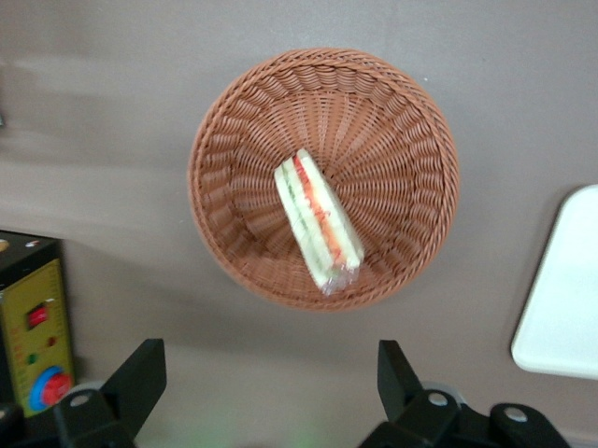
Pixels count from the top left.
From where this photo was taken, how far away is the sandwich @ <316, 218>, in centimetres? The depth is 36.6 cm.
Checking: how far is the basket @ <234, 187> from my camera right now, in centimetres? It's 44.5 cm away.
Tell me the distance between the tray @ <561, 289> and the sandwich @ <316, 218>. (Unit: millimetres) ~351 mm
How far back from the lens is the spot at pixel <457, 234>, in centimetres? Close to 45.6 cm.
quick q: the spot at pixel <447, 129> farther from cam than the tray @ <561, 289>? no
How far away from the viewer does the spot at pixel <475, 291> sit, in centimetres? The camera is 48.1 cm from the spot at pixel <475, 291>.
